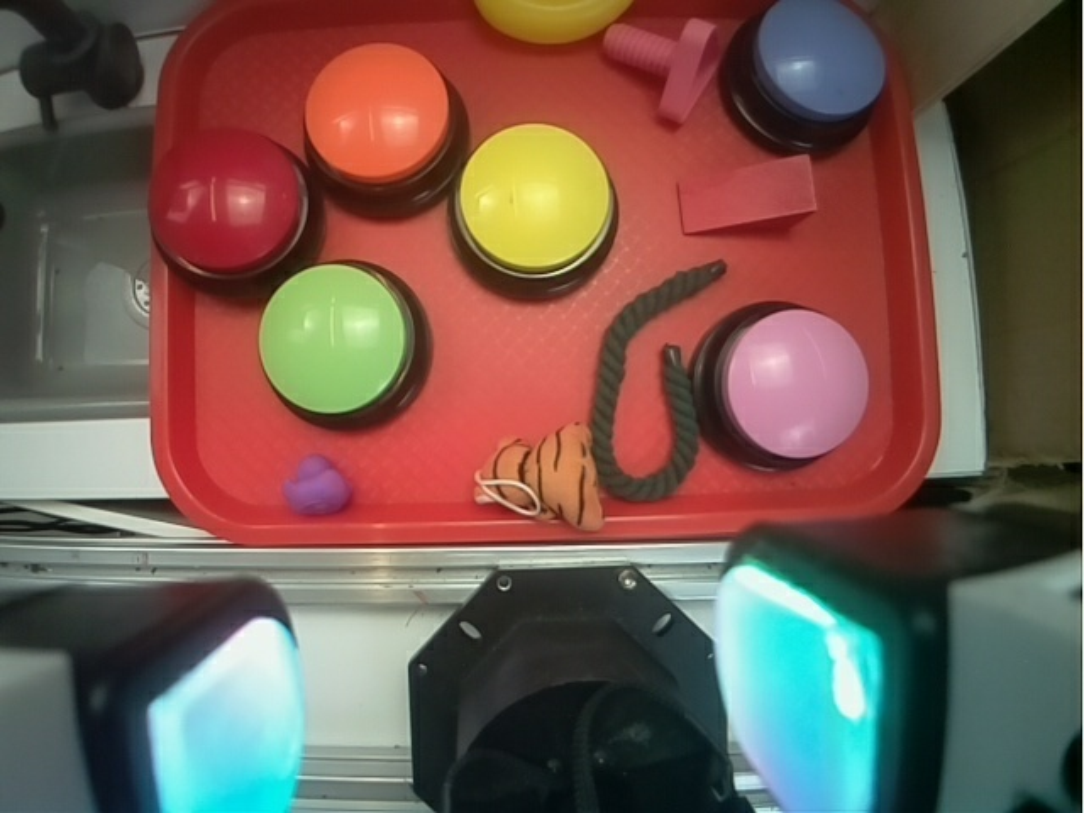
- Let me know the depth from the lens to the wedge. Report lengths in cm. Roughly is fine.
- ~28 centimeters
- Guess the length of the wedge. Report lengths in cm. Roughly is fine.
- ~7 centimeters
